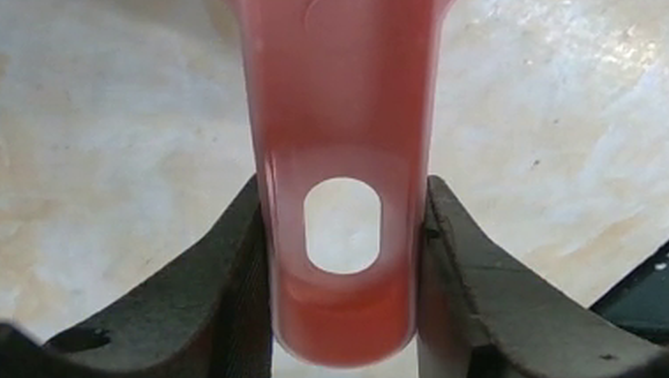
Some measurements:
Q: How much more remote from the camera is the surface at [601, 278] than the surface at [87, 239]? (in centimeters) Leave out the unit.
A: 7.6
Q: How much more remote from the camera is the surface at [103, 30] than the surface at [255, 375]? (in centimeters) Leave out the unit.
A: 3.8
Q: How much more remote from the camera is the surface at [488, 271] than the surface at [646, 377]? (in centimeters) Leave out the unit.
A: 5.8
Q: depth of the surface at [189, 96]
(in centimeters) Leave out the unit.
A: 16.4
